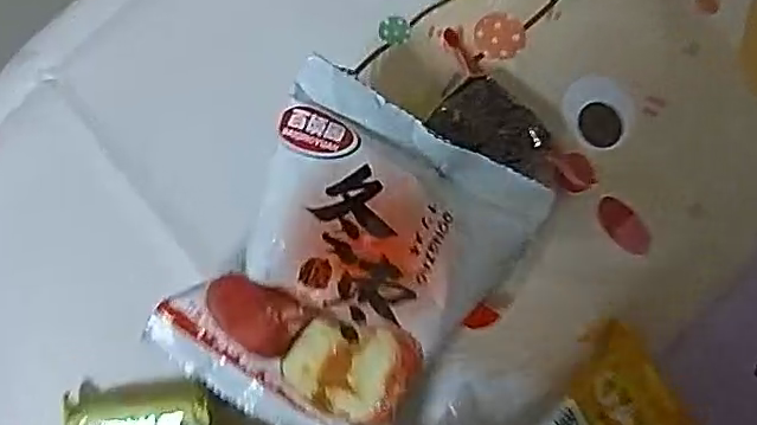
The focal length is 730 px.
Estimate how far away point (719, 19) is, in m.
0.267
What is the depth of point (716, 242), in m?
0.256
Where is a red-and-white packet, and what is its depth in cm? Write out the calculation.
Pixel: (385, 229)
Edges: (258, 417), (430, 131)
Size in pixels = sqrt((430 - 258)**2 + (417 - 131)**2) = 334 px
Actual size ~ 10.9 cm
Distance = focal length * actual size / size in pixels = 730 * 10.9 / 334 = 23.8 cm
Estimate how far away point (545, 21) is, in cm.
27.2
